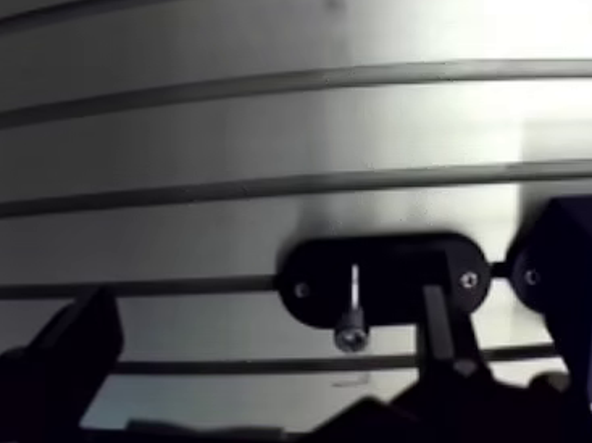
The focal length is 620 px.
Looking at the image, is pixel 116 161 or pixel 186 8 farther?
pixel 116 161

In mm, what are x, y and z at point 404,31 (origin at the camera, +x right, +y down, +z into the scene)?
(47, -86, 268)

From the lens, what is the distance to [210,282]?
32.5 centimetres

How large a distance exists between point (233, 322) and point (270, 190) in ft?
0.243

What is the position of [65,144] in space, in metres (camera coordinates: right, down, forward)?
(-0.121, -0.040, 0.306)

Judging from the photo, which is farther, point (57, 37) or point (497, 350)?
point (497, 350)

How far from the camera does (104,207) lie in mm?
316

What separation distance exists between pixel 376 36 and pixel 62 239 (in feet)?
0.644

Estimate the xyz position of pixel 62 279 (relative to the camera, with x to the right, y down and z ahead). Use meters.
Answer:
(-0.132, 0.032, 0.329)

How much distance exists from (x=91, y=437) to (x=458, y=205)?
225mm

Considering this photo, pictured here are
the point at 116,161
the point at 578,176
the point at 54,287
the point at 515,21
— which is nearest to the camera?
the point at 515,21

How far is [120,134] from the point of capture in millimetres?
300

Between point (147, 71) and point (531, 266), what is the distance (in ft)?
0.686

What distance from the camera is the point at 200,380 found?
1.115ft

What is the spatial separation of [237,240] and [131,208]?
58 mm

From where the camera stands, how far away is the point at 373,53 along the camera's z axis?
27.2 cm

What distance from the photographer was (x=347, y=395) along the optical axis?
0.332m

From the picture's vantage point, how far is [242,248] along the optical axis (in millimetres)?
311

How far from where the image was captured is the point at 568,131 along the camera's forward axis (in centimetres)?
27.2

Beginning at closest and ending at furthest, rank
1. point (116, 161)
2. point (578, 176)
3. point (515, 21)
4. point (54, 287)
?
point (515, 21), point (578, 176), point (116, 161), point (54, 287)

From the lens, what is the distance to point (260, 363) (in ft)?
1.111

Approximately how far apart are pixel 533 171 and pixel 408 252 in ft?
0.242

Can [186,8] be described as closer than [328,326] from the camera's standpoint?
Yes
